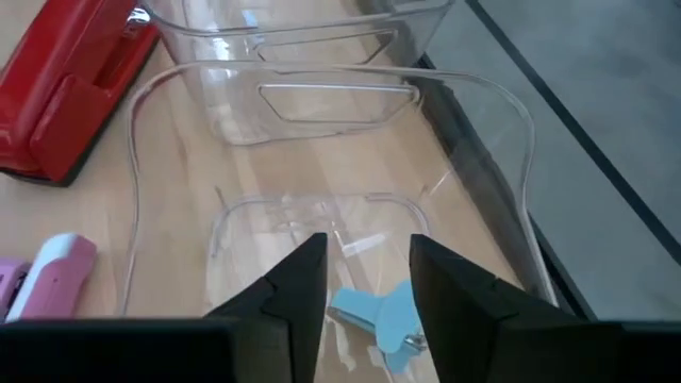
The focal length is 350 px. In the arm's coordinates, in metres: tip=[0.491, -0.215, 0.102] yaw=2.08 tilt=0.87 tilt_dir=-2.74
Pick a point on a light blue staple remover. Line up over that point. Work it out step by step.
Light blue staple remover: at (385, 318)
Spot straight below the gripper: (339, 301)
Error right in the picture ≈ 0.021 m
Error up in the picture ≈ -0.010 m
Picture right, in the arm's axes = (cos(yaw), sin(yaw)) = (cos(2.08), sin(2.08)) = (-0.487, 0.873)
Picture up, in the arm's axes = (-sin(yaw), cos(yaw)) = (-0.873, -0.487)
Move = error right × picture right + error up × picture up = 0.021 × (-0.487, 0.873) + (-0.010) × (-0.873, -0.487) = (-0.001, 0.023) m
Target = tip + move = (0.491, -0.215) + (-0.001, 0.023) = (0.490, -0.192) m
Length of the move = √((-0.001)² + 0.023²) = 0.023 m
Lined up already (within 0.02 m)? 0.023 ≥ 0.02, so no
